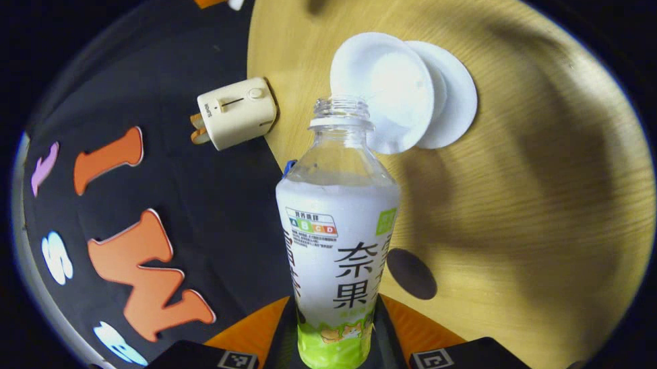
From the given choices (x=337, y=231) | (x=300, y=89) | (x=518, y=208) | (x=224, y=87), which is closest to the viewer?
(x=337, y=231)

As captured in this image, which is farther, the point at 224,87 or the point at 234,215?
the point at 234,215

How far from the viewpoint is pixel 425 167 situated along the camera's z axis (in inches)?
7.12

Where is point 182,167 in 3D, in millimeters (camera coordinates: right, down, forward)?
(-361, -60, 448)

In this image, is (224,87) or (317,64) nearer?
(317,64)

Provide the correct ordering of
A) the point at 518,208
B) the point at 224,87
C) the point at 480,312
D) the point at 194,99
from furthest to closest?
the point at 194,99 → the point at 224,87 → the point at 480,312 → the point at 518,208

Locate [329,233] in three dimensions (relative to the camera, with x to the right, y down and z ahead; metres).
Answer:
(0.000, 0.021, 0.080)

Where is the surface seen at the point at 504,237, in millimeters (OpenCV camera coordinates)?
(141, 42, 125)

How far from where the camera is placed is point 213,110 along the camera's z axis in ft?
1.229

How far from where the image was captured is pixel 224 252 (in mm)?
455

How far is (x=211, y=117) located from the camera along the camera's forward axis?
37.3cm

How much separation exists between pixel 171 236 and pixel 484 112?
0.596 m

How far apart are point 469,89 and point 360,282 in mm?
148

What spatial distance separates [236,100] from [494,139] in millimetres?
447

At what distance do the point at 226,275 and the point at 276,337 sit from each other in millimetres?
452

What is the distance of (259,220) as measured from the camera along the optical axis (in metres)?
0.520

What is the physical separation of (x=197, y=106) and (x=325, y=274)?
63.1cm

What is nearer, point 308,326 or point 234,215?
point 308,326

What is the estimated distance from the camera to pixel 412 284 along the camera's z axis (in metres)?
0.262

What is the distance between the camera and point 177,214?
42.4cm

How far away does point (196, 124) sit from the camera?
1.496 ft

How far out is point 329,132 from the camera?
0.317 ft

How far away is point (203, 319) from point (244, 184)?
16.47 inches
